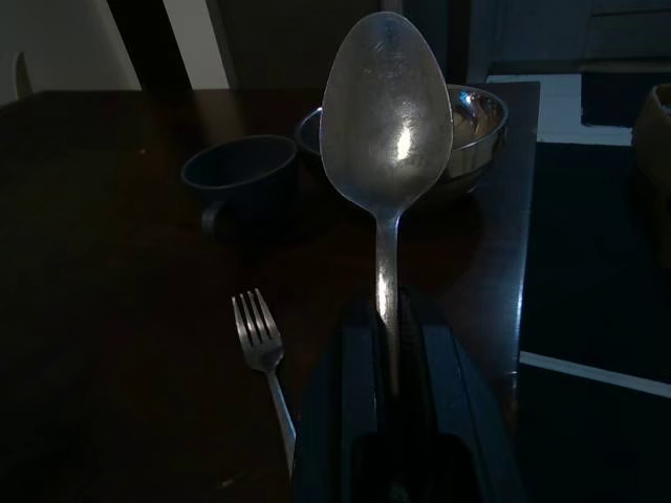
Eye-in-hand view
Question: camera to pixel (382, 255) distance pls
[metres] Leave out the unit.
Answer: 0.115

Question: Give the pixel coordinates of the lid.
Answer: Lid not visible.

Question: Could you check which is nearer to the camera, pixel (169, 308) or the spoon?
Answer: spoon

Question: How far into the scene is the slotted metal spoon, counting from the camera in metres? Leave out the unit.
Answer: Not in frame.

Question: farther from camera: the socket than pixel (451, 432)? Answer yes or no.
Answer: Socket not found.

